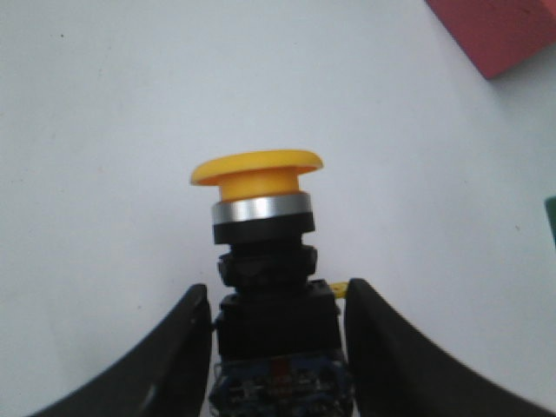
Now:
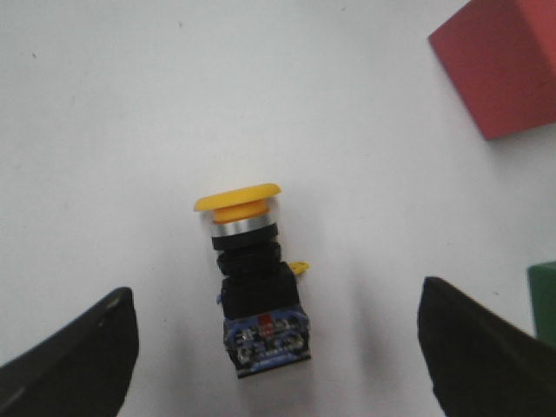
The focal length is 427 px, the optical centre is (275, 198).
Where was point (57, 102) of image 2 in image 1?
[85, 74]
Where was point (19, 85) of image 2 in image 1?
[49, 60]
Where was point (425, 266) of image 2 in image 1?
[441, 207]
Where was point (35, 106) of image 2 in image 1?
[65, 79]
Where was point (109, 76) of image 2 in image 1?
[132, 46]
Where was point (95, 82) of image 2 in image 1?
[119, 53]
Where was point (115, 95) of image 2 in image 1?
[138, 64]
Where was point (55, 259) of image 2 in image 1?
[93, 220]
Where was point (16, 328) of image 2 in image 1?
[62, 287]
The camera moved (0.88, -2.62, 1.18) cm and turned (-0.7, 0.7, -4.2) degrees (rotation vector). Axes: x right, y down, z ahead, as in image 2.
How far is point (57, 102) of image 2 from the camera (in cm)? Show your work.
Same point in image 1: (85, 74)
Lens distortion: small
Corrected for the turn = (85, 74) rotated by (0.7, -0.7, 4.2) degrees = (88, 54)
Disparity in y = 54 − 102 = -48 px
Pixels from centre = 54 − 198 = -144 px
Depth = (focal length × move down − pixels from centre × move ahead) / disparity = (427 × (-2.62) − (-144) × 1.18) / (-48) = (-1118.74 − (-169.92)) / (-48) = -948.82 / (-48) = 19.8 cm
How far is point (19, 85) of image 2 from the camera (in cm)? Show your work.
Same point in image 1: (49, 60)
Lens distortion: small
Corrected for the turn = (49, 60) rotated by (0.7, -0.7, 4.2) degrees = (52, 37)
Disparity in y = 37 − 85 = -48 px
Pixels from centre = 37 − 198 = -161 px
Depth = (focal length × move down − pixels from centre × move ahead) / disparity = (427 × (-2.62) − (-161) × 1.18) / (-48) = (-1118.74 − (-189.98)) / (-48) = -928.76 / (-48) = 19.3 cm
